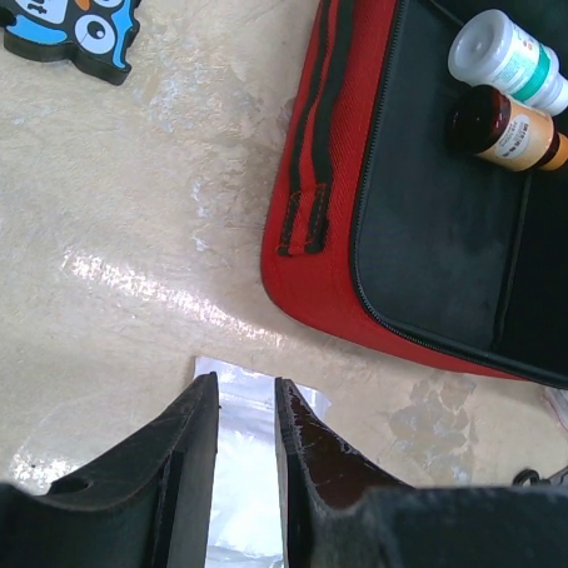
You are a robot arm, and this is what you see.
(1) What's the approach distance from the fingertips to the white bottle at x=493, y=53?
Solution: 9.9 inches
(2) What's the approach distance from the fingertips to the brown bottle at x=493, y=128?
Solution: 8.4 inches
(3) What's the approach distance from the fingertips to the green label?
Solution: 10.0 inches
